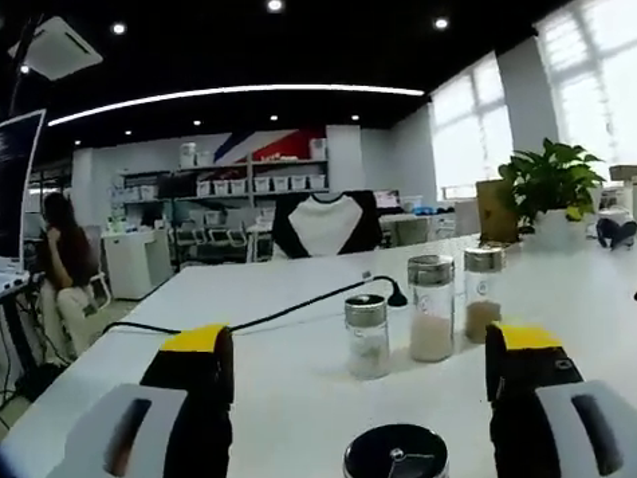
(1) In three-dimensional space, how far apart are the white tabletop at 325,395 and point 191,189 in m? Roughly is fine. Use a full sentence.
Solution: The distance from the white tabletop at 325,395 to point 191,189 is 3.7 m.
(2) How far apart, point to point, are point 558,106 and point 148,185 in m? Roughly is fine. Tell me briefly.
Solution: The 3D distance between point 558,106 and point 148,185 comes to 6.2 m.
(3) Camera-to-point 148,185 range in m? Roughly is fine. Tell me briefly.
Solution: The z-distance from the camera to point 148,185 is 4.6 m.
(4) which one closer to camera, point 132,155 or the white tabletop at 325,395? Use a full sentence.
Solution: From the camera's viewpoint, the closer of point 132,155 and the white tabletop at 325,395 is the white tabletop at 325,395.
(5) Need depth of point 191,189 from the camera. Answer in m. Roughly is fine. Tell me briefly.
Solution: Point 191,189 lies at roughly 3.5 m from the camera.
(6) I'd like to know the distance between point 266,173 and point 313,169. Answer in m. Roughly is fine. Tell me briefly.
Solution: distance from point 266,173 to point 313,169 is roughly 0.9 m
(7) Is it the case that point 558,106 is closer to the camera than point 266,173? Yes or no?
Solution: yes
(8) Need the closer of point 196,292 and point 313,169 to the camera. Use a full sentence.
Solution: Between point 196,292 and point 313,169, the lens is nearest to point 196,292.
